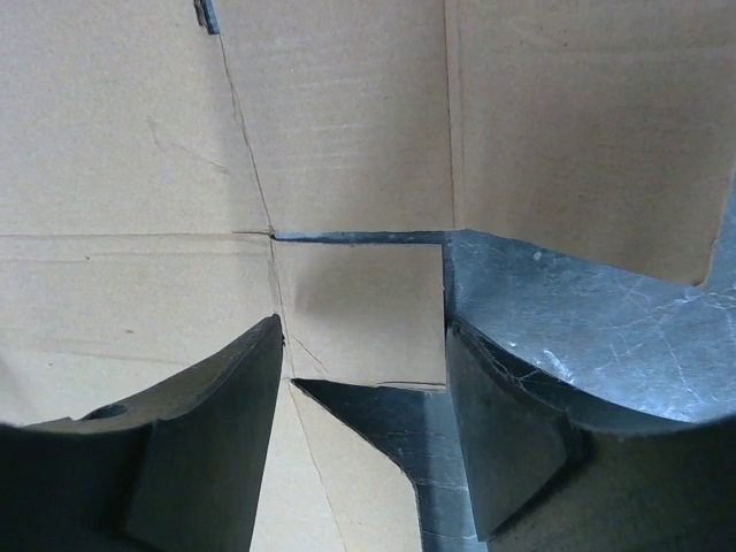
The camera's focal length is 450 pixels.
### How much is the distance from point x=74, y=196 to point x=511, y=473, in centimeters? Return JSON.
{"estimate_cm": 17.3}

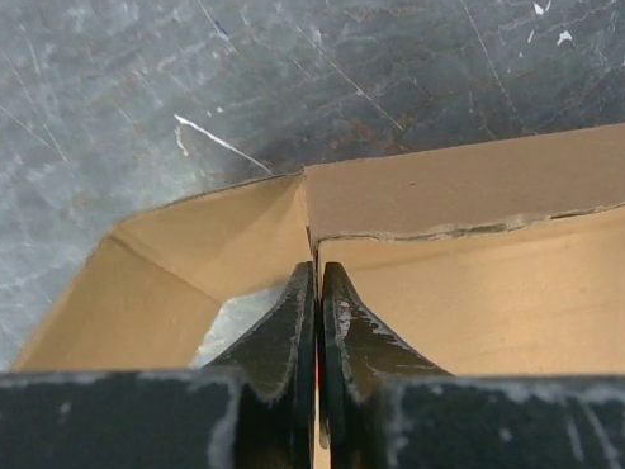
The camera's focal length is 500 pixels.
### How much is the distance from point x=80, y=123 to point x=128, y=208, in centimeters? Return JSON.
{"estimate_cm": 6.0}

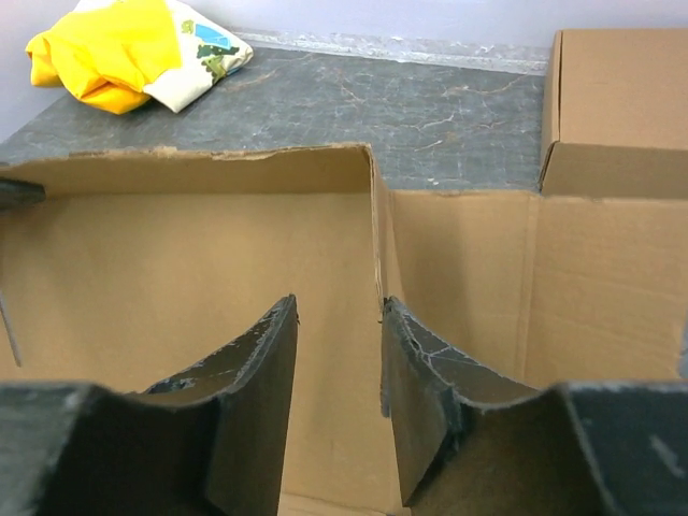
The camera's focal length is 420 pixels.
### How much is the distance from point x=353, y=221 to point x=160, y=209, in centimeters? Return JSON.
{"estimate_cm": 10.8}

